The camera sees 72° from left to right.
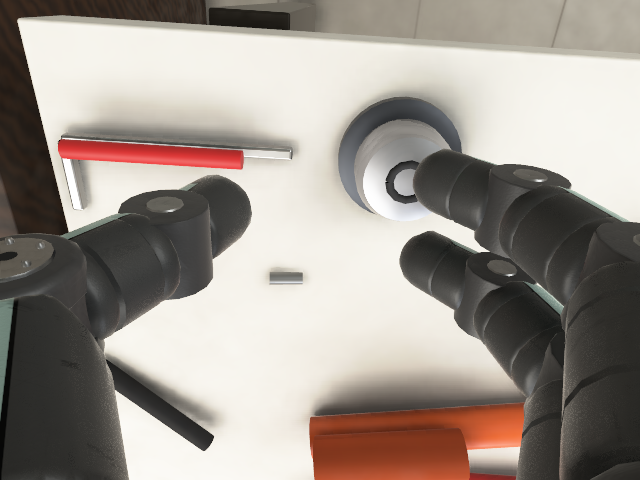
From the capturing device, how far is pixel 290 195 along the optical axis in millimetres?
308

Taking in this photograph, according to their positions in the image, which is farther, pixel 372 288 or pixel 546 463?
pixel 372 288

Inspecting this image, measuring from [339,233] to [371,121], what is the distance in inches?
3.40

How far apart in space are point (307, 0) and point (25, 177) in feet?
2.427

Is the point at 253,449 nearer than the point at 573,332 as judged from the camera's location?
No

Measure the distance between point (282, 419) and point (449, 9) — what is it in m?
0.893

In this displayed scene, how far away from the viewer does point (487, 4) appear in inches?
36.54

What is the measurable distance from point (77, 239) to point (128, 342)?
0.307 meters

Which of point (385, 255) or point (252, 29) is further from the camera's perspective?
point (385, 255)

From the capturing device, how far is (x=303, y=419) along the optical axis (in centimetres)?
41.8

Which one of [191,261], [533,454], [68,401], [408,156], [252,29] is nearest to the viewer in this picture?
[68,401]

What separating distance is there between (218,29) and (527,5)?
0.903 meters

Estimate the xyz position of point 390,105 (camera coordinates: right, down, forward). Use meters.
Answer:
(0.043, -0.082, 0.268)

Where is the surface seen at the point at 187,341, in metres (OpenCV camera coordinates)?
(-0.113, 0.086, 0.374)

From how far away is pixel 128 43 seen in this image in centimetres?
26.3

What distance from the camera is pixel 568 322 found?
0.269 ft

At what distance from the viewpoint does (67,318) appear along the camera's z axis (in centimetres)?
8.1

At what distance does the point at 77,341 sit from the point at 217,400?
360mm

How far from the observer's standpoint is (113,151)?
26.6 cm

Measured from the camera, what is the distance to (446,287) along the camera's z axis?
0.143 m

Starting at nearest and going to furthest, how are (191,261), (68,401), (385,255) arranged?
1. (68,401)
2. (191,261)
3. (385,255)

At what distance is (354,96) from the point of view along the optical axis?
0.275 meters

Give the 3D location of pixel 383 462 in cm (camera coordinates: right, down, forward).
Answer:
(5.0, 17.6, 34.7)
